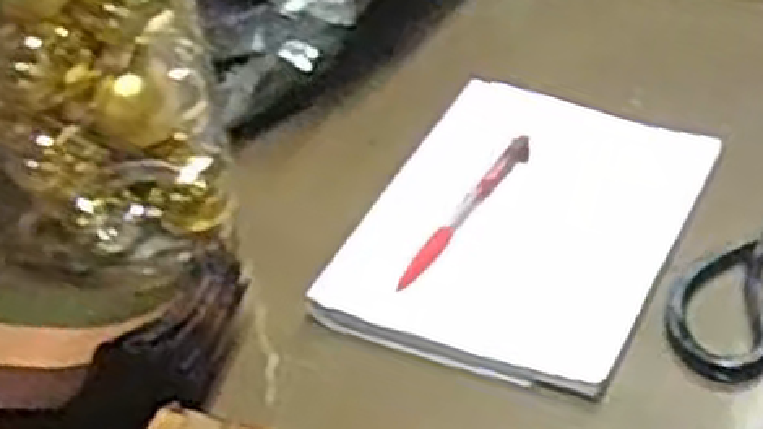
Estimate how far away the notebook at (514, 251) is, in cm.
68.3
